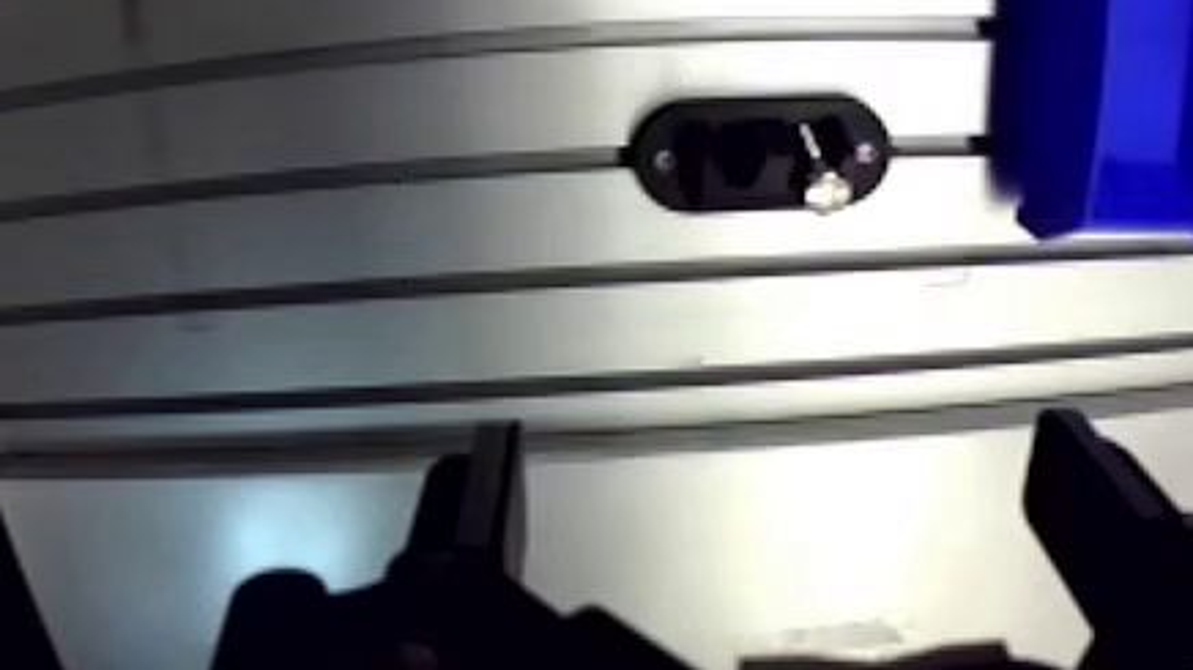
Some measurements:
Question: Before I do anything, I need to know how wide the black cradle @ (701, 157) is. Use a full sentence.
Answer: The black cradle @ (701, 157) measures 0.045 m across.

Question: Please compute the straight-line distance between the slotted table @ (318, 302) and the black cradle @ (701, 157). Use a full sentence.
Answer: distance from the slotted table @ (318, 302) to the black cradle @ (701, 157) is roughly 0.173 m

Question: Give the true size of the black cradle @ (701, 157) along its longest axis. Use a full sentence.
Answer: The longest visible dimension of the black cradle @ (701, 157) is 0.110 m.

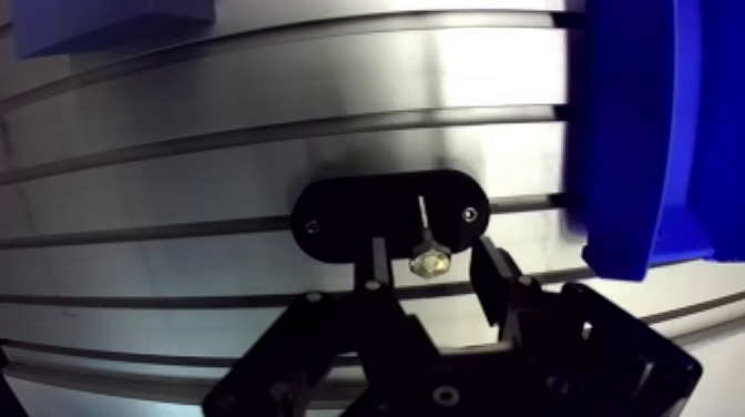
Question: Before I do anything, I need to know how wide the black oval holder @ (343, 211) is. Use a full sentence.
Answer: The black oval holder @ (343, 211) measures 0.043 m across.

Question: Please compute the straight-line distance between the black oval holder @ (343, 211) and the bench @ (332, 144). Use a full sentence.
Answer: distance from the black oval holder @ (343, 211) to the bench @ (332, 144) is roughly 0.034 m

Question: Give the true size of the black oval holder @ (343, 211) along its longest axis. Use a full sentence.
Answer: The longest visible dimension of the black oval holder @ (343, 211) is 0.105 m.

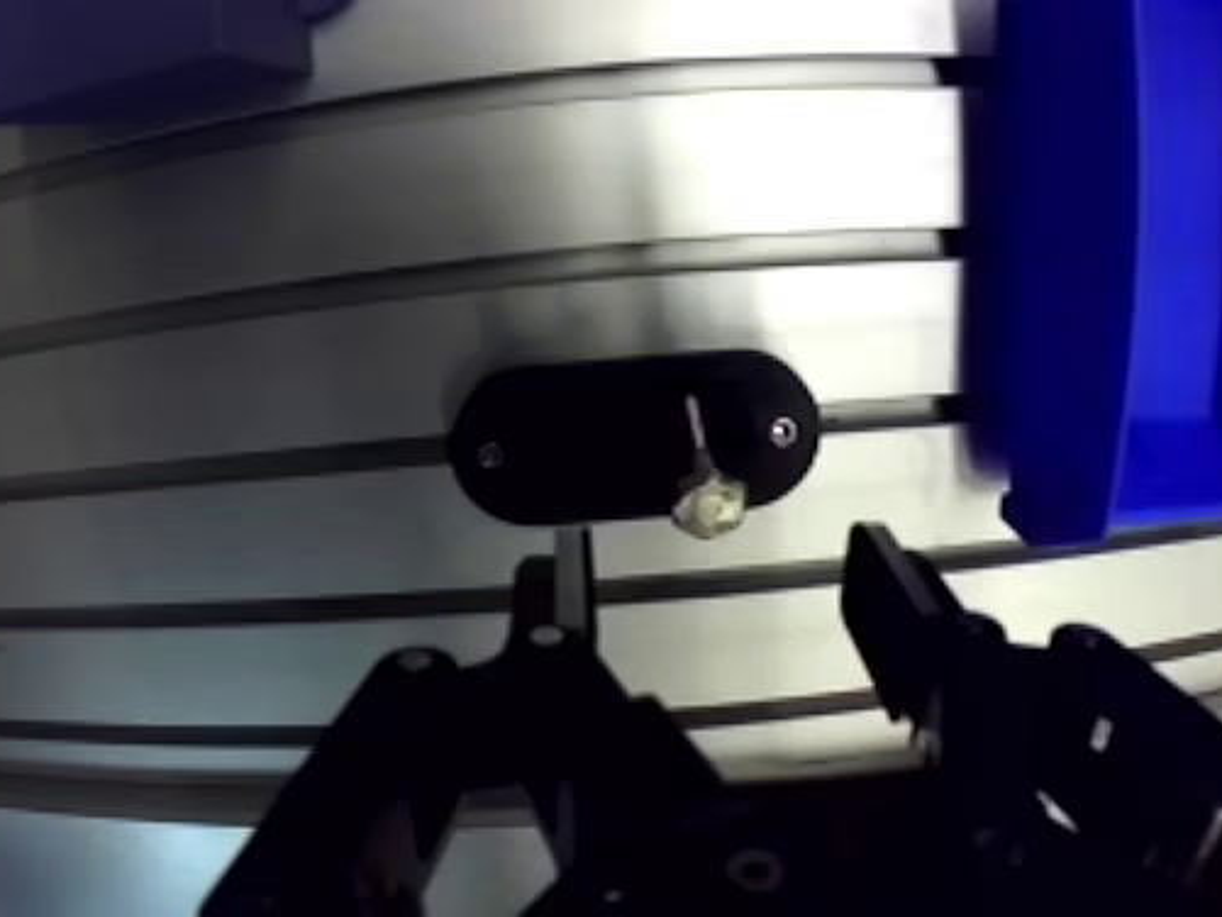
Question: Before I do anything, I need to know how wide the black oval plate @ (579, 445) is. Use a full sentence.
Answer: The black oval plate @ (579, 445) measures 0.045 m across.

Question: Please compute the straight-line distance between the small silver bolt @ (701, 476) and the black oval plate @ (579, 445). Use a full sentence.
Answer: distance from the small silver bolt @ (701, 476) to the black oval plate @ (579, 445) is roughly 0.047 m

Question: Give the true size of the black oval plate @ (579, 445) along its longest axis. Use a full sentence.
Answer: The longest visible dimension of the black oval plate @ (579, 445) is 0.104 m.

